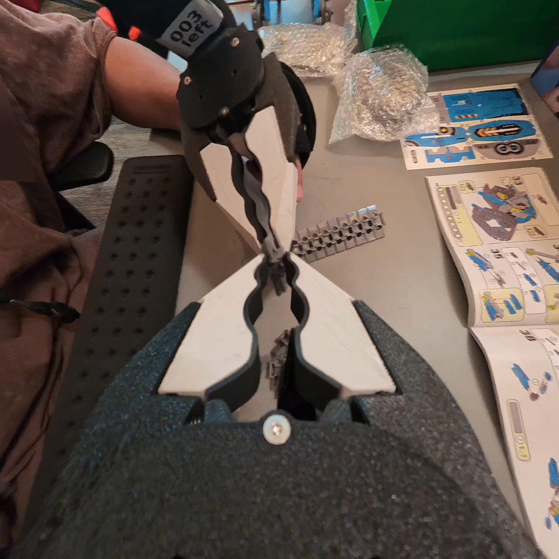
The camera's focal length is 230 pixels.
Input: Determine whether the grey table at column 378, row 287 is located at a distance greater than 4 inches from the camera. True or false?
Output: True
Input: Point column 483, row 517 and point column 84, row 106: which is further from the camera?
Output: point column 84, row 106
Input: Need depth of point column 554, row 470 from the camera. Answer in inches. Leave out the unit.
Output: 7.5
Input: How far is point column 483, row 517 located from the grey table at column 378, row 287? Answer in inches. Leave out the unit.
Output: 8.9
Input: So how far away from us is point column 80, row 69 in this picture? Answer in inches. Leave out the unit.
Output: 11.3
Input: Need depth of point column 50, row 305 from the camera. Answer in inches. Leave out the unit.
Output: 10.8
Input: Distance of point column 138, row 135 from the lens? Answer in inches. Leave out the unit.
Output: 53.0
